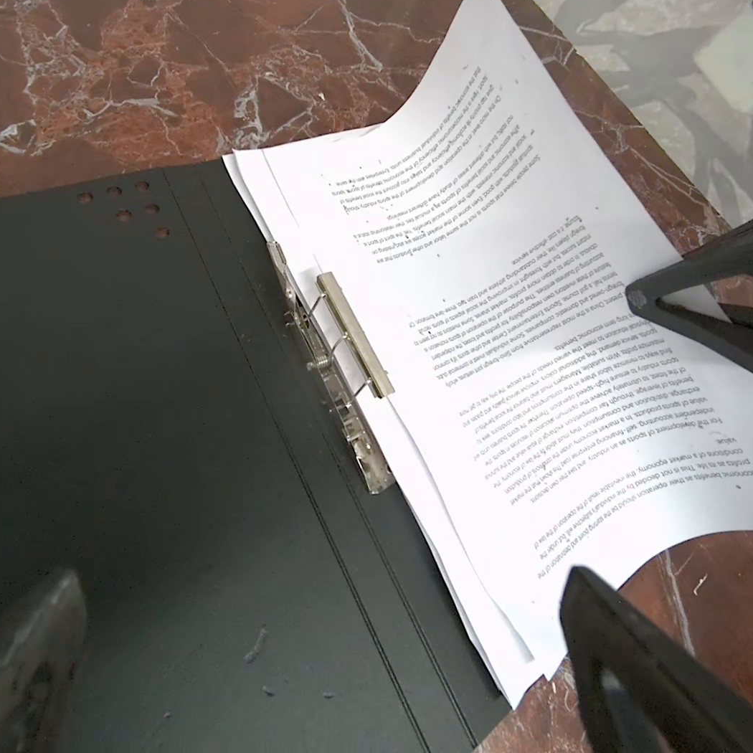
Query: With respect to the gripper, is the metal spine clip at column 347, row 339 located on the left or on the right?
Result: right
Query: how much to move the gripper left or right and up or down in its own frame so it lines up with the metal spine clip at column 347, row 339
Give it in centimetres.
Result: right: 1.6; down: 3.1
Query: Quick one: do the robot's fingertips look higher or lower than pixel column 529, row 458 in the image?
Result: lower
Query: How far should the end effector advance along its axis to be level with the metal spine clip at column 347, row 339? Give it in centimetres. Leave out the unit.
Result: 15.4
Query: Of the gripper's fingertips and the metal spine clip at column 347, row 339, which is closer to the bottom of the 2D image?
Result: the gripper's fingertips
